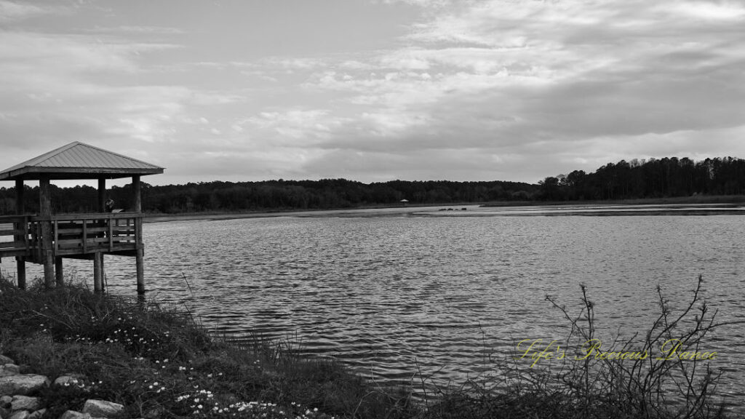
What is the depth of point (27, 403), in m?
6.387
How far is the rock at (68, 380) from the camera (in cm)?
691.4
